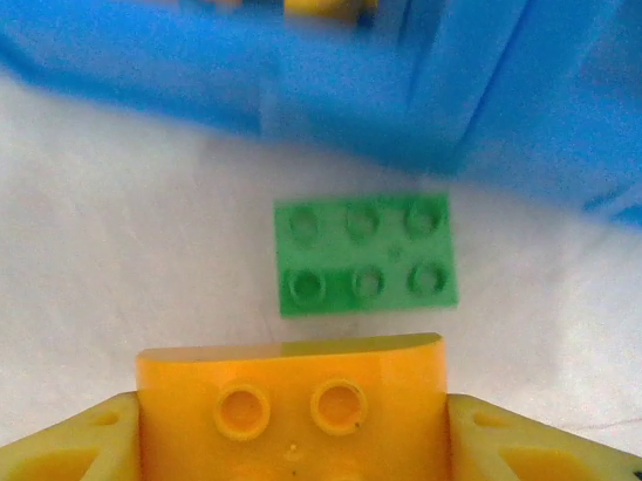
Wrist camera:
The estimated distance from the flat green brick at (364, 254) to the spot at (543, 196) is 6.2 cm.
The camera sees the yellow-orange brick at (288, 375) at a depth of 7.5 cm.
The flat green brick at (364, 254) appears at a camera distance of 12.6 cm.
